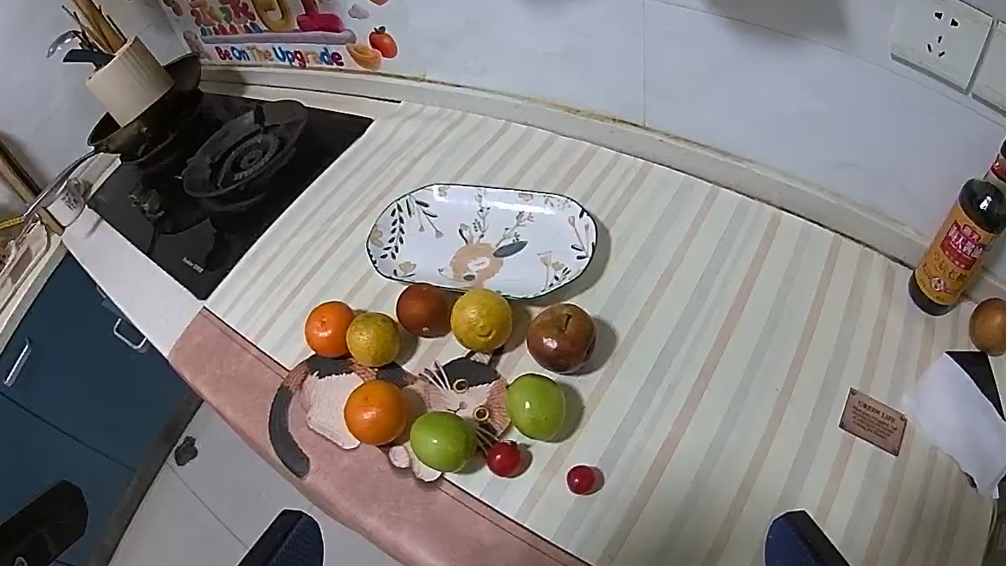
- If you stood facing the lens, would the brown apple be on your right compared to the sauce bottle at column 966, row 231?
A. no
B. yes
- B
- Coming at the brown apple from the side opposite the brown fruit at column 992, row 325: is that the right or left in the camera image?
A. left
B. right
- A
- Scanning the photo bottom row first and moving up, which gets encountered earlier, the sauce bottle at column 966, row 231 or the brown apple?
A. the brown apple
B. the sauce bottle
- A
